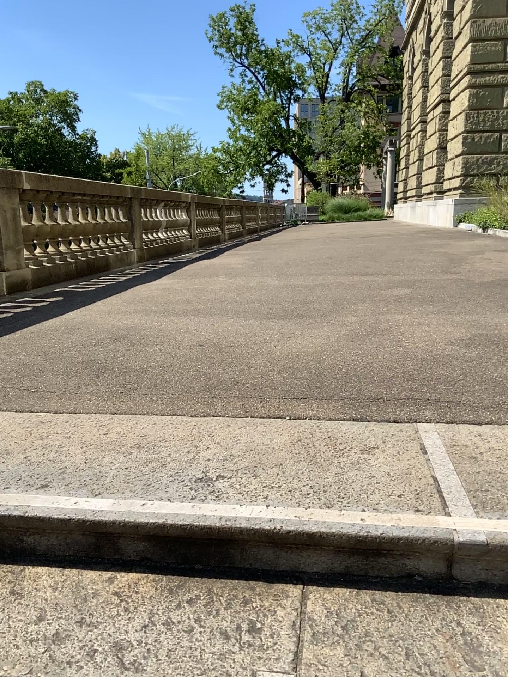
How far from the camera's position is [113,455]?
63.5 inches

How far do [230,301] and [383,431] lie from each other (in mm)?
2694

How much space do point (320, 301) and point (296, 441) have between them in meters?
2.53

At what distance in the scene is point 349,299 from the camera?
4172 mm

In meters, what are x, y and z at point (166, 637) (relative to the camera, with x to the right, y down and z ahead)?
(-0.17, 0.61, 1.12)

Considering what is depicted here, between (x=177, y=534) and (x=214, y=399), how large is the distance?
2.40 ft

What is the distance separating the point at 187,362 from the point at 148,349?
0.37 m

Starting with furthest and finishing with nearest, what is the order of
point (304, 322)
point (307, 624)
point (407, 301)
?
point (407, 301) → point (304, 322) → point (307, 624)

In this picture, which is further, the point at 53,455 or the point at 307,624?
the point at 53,455

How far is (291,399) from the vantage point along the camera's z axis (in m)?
2.01

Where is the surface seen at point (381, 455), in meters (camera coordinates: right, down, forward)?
(0.36, 0.35, 1.58)

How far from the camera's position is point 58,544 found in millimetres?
1394

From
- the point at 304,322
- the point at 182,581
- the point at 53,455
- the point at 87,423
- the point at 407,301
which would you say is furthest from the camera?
the point at 407,301

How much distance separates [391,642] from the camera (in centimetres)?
110

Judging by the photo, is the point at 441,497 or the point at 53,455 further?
the point at 53,455

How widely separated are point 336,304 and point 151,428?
7.98 feet

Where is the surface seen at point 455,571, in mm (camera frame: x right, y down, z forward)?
(451, 536, 1255)

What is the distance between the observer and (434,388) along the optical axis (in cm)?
212

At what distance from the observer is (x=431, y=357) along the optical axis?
101 inches

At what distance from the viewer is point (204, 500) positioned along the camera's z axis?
136cm

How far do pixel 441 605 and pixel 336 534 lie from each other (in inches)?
10.3

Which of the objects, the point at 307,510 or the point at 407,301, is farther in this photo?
the point at 407,301

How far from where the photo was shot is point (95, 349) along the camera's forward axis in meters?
2.87
